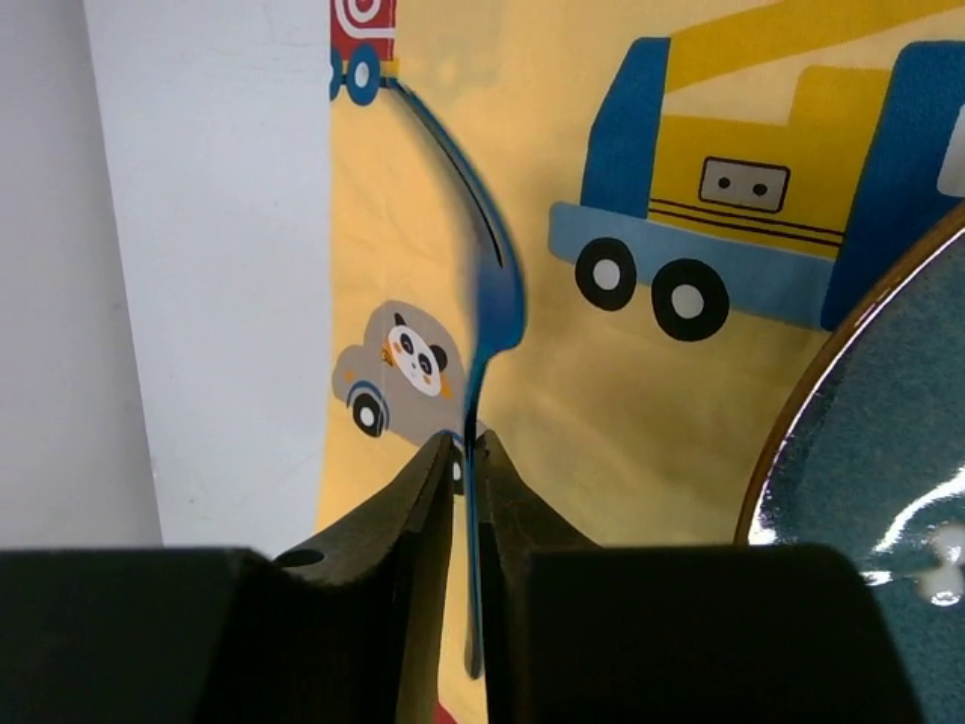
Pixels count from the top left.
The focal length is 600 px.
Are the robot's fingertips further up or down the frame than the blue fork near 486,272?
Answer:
down
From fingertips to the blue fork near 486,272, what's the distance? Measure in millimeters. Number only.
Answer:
54
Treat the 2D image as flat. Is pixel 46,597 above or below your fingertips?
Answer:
below
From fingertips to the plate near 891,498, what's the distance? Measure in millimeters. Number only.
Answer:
89
